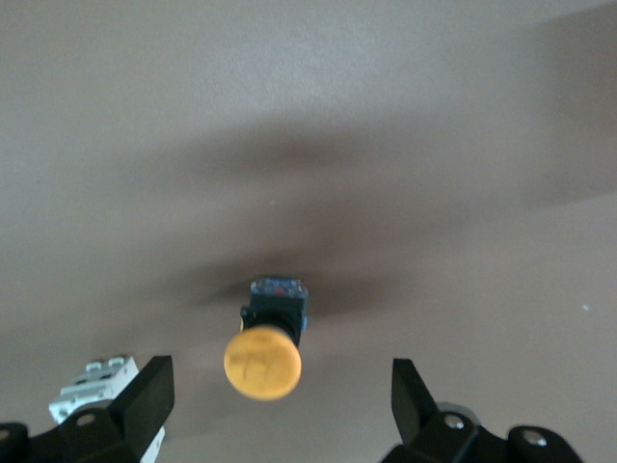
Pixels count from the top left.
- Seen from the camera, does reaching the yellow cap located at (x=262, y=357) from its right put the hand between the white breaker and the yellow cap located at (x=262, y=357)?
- no
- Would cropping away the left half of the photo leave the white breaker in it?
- no
